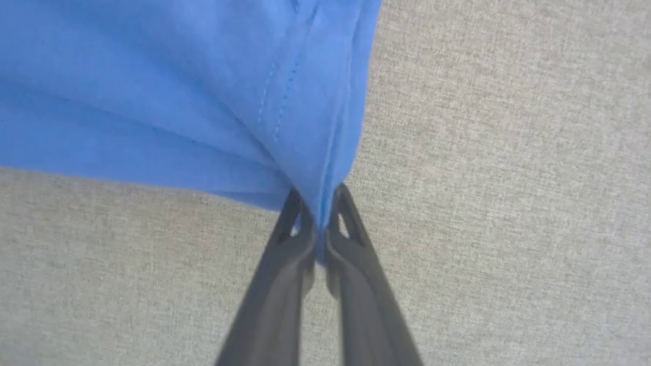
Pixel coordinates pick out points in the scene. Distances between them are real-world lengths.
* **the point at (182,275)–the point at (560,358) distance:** 0.185 m
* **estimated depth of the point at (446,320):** 0.175 m
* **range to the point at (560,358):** 0.186 m
